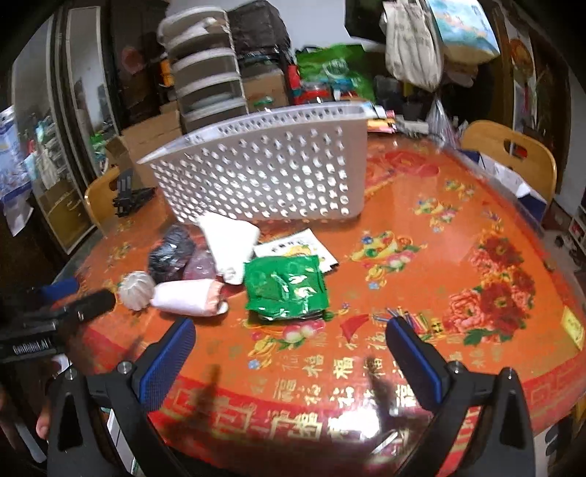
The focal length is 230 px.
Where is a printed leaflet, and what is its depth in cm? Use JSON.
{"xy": [297, 249], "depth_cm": 22.6}
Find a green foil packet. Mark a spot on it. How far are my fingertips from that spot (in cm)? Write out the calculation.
Where the fingertips would meet: pixel (292, 314), depth ≈ 12.9 cm
Green foil packet: pixel (287, 286), depth ≈ 18.5 cm
Ahead = object depth - fingertip depth = 18.5 - 12.9 = 5.6 cm
Right of the fingertips ≈ -0.3 cm
Down from the fingertips ≈ -0.9 cm
Distance = √(ahead² + right² + down²) = √(5.6² + (-0.3)² + (-0.9)²) = 5.7 cm
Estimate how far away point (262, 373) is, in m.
0.146
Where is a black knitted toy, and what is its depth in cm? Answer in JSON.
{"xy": [170, 253], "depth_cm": 21.7}
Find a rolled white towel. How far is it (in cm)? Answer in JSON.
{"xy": [190, 297], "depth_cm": 17.4}
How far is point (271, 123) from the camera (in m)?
0.365
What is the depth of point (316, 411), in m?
0.118
